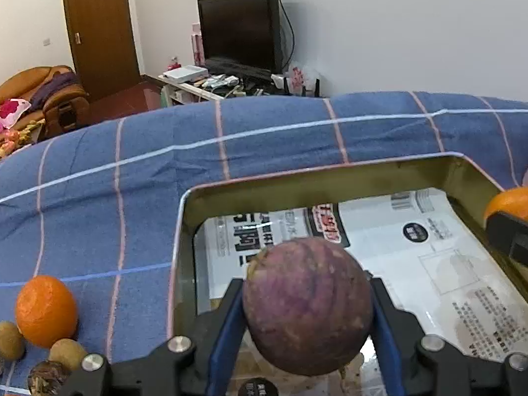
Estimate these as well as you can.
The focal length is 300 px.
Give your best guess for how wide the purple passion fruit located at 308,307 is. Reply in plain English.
Somewhere near 4.2 centimetres.
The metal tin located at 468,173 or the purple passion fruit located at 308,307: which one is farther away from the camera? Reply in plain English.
The metal tin is the farther one.
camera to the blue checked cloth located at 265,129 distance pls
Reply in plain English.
Roughly 22.7 centimetres from the viewpoint.
